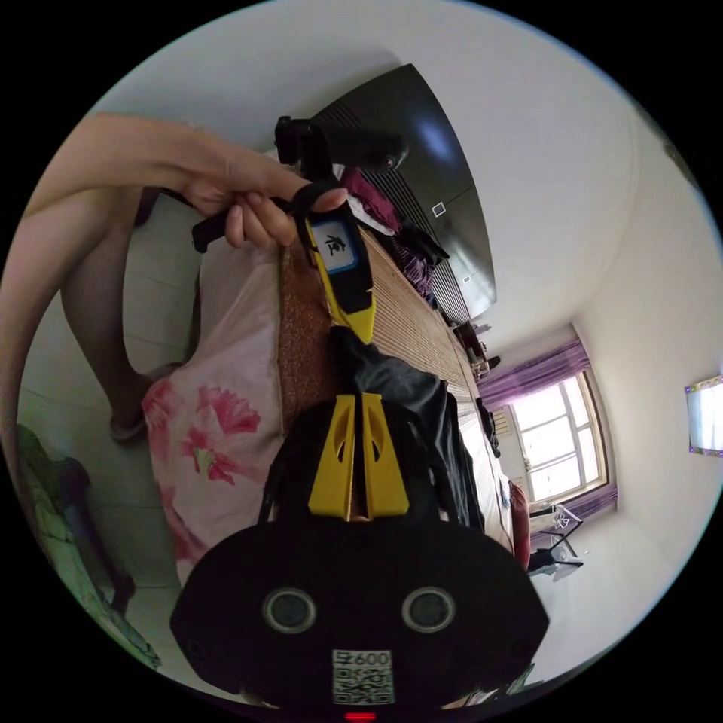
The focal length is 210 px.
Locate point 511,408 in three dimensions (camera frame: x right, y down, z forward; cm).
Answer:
(486.6, 114.5, 562.5)

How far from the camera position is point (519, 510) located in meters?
1.667

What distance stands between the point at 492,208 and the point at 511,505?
10.392ft

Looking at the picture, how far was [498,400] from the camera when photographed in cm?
568.8

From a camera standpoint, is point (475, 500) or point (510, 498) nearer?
point (475, 500)

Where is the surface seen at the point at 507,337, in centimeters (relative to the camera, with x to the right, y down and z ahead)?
(382.7, -87.3, 461.1)

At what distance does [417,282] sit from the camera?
1301mm

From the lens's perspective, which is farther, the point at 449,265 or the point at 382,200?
the point at 449,265

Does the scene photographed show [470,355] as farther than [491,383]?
No

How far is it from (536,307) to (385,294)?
4.734 meters

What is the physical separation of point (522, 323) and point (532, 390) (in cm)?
250.9

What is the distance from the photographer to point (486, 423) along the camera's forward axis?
1904 millimetres

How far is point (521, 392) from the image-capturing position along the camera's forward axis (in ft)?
17.525

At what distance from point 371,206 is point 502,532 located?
7.392ft

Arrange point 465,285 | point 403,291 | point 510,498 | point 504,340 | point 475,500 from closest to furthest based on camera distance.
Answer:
point 475,500, point 403,291, point 510,498, point 465,285, point 504,340

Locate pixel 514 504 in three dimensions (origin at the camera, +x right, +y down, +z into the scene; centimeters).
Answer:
(178.9, 149.6, 174.4)

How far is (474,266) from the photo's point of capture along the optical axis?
2.185 m

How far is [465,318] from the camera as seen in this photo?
326.1 cm

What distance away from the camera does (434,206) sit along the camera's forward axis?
4.656 ft

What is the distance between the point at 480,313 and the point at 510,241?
160.2 centimetres

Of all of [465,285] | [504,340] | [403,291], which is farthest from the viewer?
[504,340]

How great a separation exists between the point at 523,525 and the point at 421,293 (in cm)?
268.4

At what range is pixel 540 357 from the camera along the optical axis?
5169 mm
